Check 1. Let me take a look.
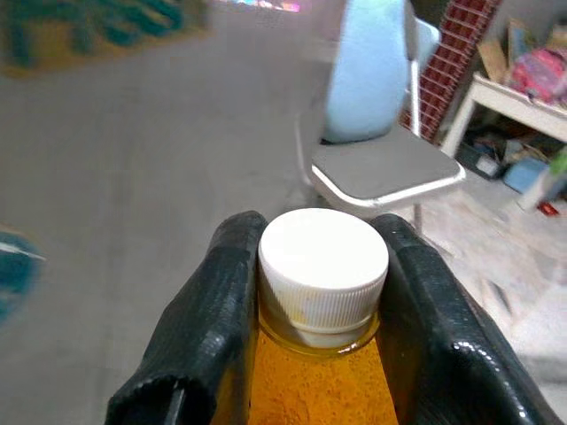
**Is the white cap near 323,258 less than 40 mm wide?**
Yes.

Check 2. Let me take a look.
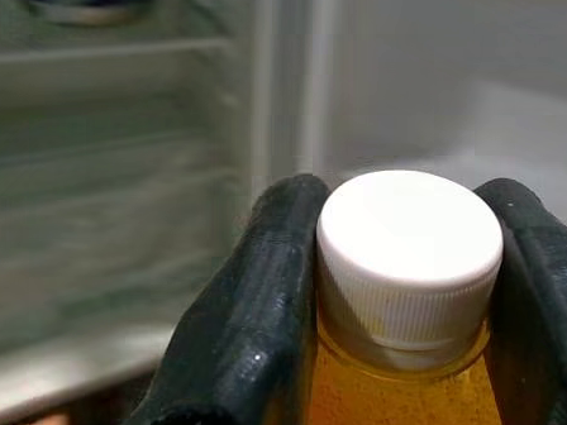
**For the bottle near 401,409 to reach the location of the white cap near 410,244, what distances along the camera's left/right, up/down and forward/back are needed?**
1 mm right, then 27 mm up, then 7 mm back.

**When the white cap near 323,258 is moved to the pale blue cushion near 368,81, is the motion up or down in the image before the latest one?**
Up.

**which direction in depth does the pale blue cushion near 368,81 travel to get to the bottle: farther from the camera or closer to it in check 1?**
Closer.

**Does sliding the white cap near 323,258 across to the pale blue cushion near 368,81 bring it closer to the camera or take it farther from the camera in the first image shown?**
Farther.

